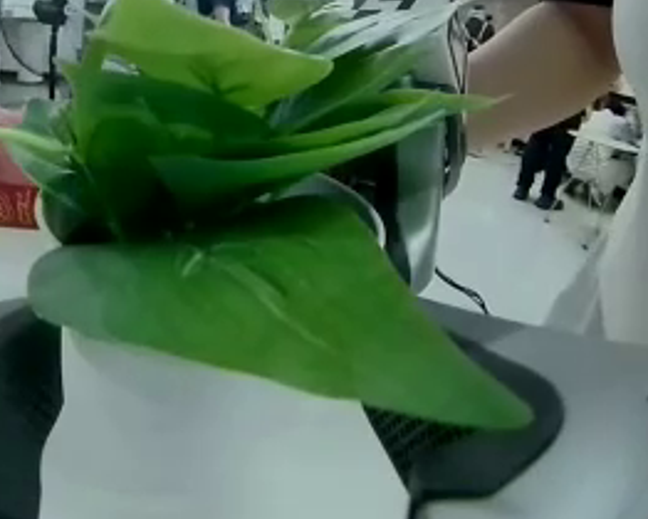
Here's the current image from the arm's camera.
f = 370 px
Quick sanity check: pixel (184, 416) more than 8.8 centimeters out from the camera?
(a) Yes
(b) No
(a) Yes
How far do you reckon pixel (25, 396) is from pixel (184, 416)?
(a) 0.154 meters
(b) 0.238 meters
(a) 0.154 meters
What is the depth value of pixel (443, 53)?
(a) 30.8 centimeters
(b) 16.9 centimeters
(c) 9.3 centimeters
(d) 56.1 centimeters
(b) 16.9 centimeters
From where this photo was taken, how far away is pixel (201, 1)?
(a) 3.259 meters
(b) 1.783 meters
(b) 1.783 meters
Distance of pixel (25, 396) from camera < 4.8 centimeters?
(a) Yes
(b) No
(b) No
